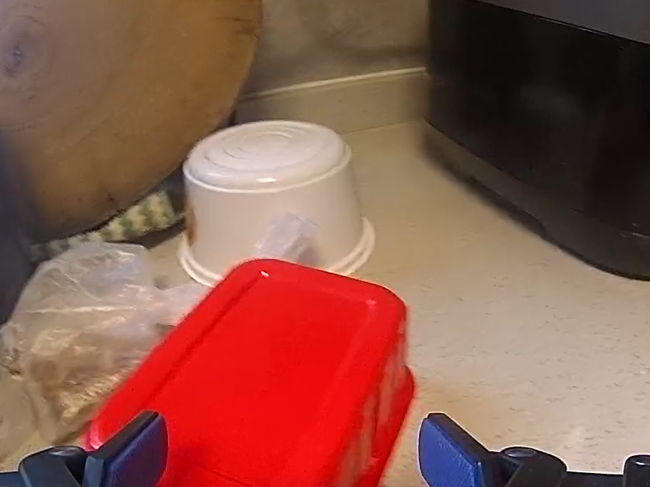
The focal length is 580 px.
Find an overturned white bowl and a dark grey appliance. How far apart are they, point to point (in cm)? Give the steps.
Overturned white bowl: at (275, 211), depth ≈ 35.4 cm
Dark grey appliance: at (610, 103), depth ≈ 31.4 cm
Gap across the image ≈ 22.1 cm
Depth gap = 35.4 − 31.4 = 4.0 cm
Straight-line distance = √(gap across the image² + depth gap²) = √(22.1² + 4.0²) = 22.5 cm
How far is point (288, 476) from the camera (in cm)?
18.1
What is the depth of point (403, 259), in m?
0.400
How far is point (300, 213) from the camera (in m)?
0.356
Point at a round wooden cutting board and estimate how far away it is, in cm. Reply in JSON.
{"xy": [82, 47], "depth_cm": 39.2}
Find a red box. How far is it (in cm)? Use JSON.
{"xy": [275, 383], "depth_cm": 20.6}
